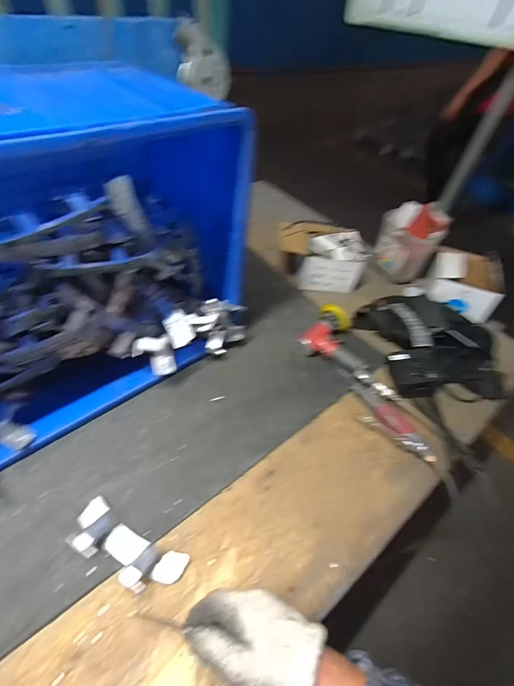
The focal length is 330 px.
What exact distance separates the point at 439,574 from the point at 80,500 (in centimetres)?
112.9

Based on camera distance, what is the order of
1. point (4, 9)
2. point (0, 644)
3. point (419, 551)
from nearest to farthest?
1. point (0, 644)
2. point (4, 9)
3. point (419, 551)

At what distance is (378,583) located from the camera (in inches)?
44.83

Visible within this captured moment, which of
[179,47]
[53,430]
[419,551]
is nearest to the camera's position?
[53,430]

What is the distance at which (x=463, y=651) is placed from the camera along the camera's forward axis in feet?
3.25

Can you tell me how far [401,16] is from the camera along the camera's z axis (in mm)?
691

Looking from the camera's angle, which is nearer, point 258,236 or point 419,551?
point 258,236

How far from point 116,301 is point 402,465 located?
1.797 feet

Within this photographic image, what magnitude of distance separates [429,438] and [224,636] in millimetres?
412

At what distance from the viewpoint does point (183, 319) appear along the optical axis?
1.803 feet

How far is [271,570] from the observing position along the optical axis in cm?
43.9

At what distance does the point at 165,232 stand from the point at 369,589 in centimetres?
129.6

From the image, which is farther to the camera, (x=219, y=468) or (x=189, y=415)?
(x=189, y=415)

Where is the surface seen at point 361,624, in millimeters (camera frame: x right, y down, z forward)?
(354, 947, 1136)

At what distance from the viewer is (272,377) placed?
0.64 m

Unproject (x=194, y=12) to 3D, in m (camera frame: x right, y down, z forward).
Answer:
(-0.157, -0.834, 0.836)

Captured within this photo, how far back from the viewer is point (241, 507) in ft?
1.59

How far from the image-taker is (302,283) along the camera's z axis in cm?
81.2

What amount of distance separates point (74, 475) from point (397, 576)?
1.13 meters

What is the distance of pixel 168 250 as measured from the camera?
0.56 metres

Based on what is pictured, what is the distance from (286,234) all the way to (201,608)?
71.5 centimetres

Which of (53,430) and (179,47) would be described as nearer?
(53,430)

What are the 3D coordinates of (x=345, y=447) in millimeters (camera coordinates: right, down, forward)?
(148, 175, 561)
